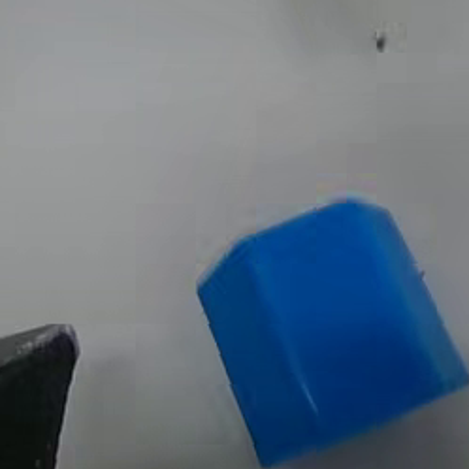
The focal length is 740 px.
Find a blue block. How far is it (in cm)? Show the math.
Position in the image: (332, 328)
Endpoints: (286, 222), (368, 429)
Apparent size = sqrt((368 - 286)^2 + (429 - 222)^2) = 223 px
True size: about 3.0 cm
Depth = focal length * true size / apparent size = 740 * 3.0 / 223 = 10.0 cm
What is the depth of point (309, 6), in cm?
13.7
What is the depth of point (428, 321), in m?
0.102
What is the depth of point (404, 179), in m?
0.127
